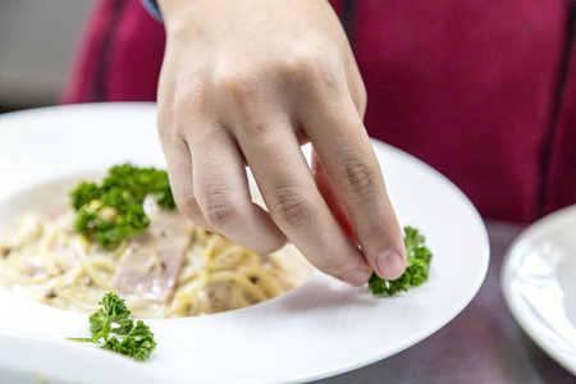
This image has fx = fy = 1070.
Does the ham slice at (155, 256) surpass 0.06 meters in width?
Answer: no
